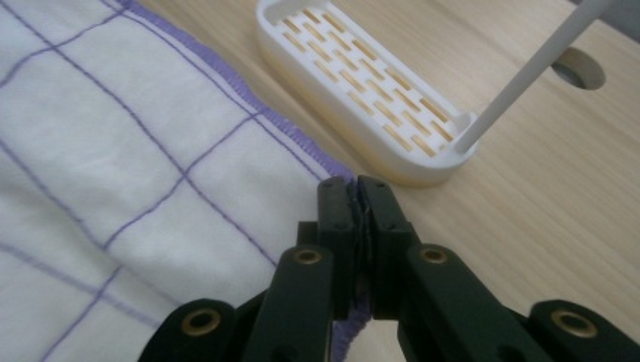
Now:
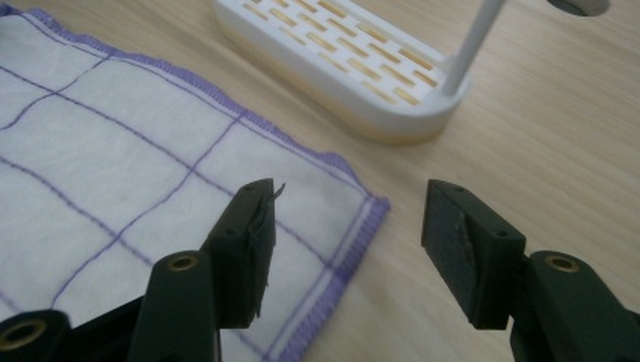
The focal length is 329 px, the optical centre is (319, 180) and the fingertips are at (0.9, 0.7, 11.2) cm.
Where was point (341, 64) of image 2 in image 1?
[368, 105]
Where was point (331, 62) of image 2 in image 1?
[359, 103]
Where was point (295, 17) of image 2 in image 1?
[330, 53]
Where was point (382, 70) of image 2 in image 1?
[403, 116]
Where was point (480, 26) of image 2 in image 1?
[508, 96]
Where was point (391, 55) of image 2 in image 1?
[413, 103]
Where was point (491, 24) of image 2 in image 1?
[518, 96]
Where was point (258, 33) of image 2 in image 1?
[295, 64]
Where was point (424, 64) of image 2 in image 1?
[441, 116]
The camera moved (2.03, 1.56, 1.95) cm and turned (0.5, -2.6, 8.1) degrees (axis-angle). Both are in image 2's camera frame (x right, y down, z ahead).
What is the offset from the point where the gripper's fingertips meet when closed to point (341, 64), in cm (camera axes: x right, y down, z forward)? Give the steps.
Same point in image 1: (368, 105)
Lens distortion: small
Corrected for the turn = (368, 105) rotated by (-0.5, 2.6, -8.1) degrees = (372, 100)
Shift in y = 100 − 64 = 36 px
Pixels from centre = 100 − 180 = -80 px
Depth = (focal length × move down − pixels from centre × move ahead) / shift = (329 × 1.56 − (-80) × 1.95) / 36 = (513.24 − (-156)) / 36 = 669.24 / 36 = 18.6 cm
Right of the camera = (x − centre x) × depth / focal length = (341 − 319) × 18.6 / 329 = 1.2 cm
Down from the camera = (y − centre y) × depth / focal length = (64 − 180) × 18.6 / 329 = -6.6 cm
From the fingertips = (right, down, depth) − fingertips = (1.2, -6.6, 18.6) − (0.9, 0.7, 11.2) = (0.3, -7.3, 7.4) cm
Would closing now pinch that exact spot? no
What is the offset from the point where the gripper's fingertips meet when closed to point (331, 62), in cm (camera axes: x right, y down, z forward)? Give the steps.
Same point in image 1: (359, 103)
Lens distortion: small
Corrected for the turn = (359, 103) rotated by (-0.5, 2.6, -8.1) degrees = (363, 100)
Shift in y = 100 − 62 = 38 px
Pixels from centre = 100 − 180 = -80 px
Depth = (focal length × move down − pixels from centre × move ahead) / shift = (329 × 1.56 − (-80) × 1.95) / 38 = (513.24 − (-156)) / 38 = 669.24 / 38 = 17.6 cm
Right of the camera = (x − centre x) × depth / focal length = (331 − 319) × 17.6 / 329 = 0.6 cm
Down from the camera = (y − centre y) × depth / focal length = (62 − 180) × 17.6 / 329 = -6.3 cm
From the fingertips = (right, down, depth) − fingertips = (0.6, -6.3, 17.6) − (0.9, 0.7, 11.2) = (-0.3, -7.0, 6.4) cm
Would closing now pinch that exact spot? no
